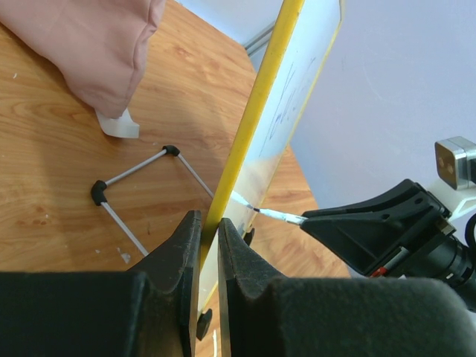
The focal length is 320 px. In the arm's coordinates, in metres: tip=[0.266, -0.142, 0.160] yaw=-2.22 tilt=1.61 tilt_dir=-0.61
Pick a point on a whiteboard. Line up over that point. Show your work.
Whiteboard: pixel (265, 119)
Where the gripper would land: (209, 221)
Offset right in the picture ≈ -0.017 m (measured in the arm's xy plane; from this camera angle, the point appears right of the landing spot)
Offset up in the picture ≈ 0.017 m
Picture right, in the arm's axes = (cos(yaw), sin(yaw)) = (cos(-2.22), sin(-2.22)) = (-0.605, -0.797)
Picture up, in the arm's axes = (-sin(yaw), cos(yaw)) = (0.797, -0.605)
Move = offset right × picture right + offset up × picture up = -0.017 × (-0.605, -0.797) + 0.017 × (0.797, -0.605) = (0.024, 0.003) m
Target = tip + move = (0.266, -0.142) + (0.024, 0.003) = (0.290, -0.139) m
Distance to move = √(0.024² + 0.003²) = 0.024 m
Lined up to begin with (within 0.02 m)? 0.024 ≥ 0.02, so no
